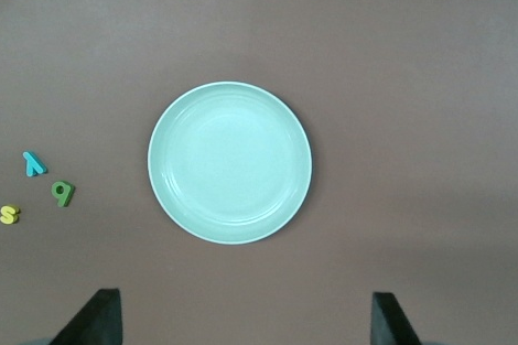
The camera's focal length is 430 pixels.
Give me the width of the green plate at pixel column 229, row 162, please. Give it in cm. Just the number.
20.0
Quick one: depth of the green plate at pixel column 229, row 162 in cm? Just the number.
53.4
